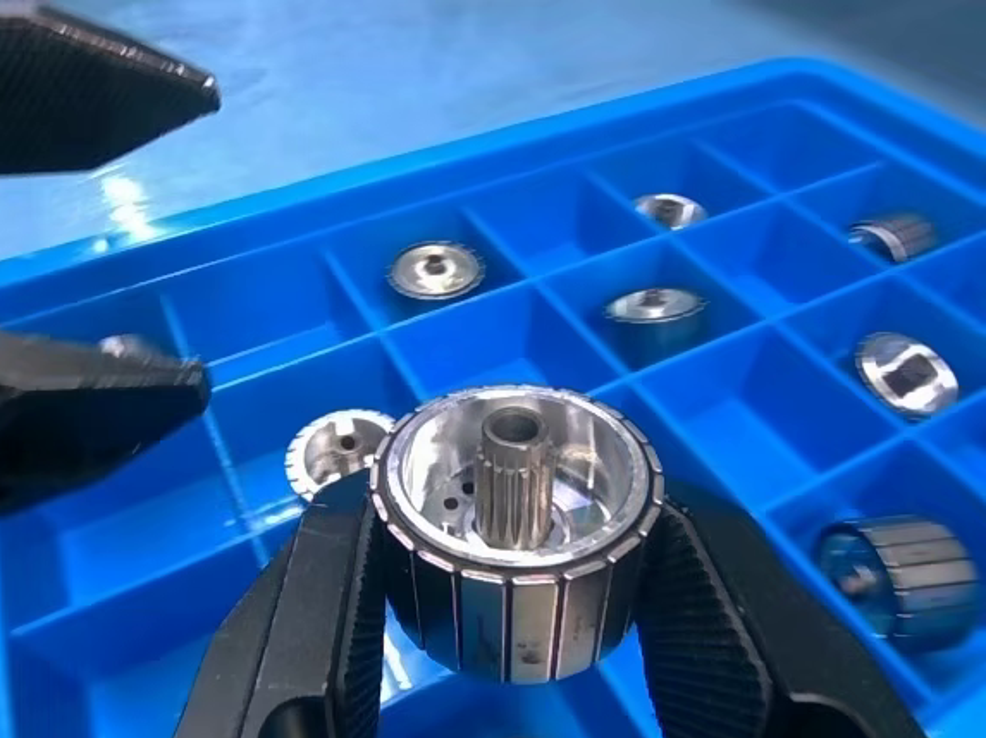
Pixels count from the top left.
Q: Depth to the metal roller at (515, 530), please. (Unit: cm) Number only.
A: 8.0
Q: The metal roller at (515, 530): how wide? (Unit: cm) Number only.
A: 3.1
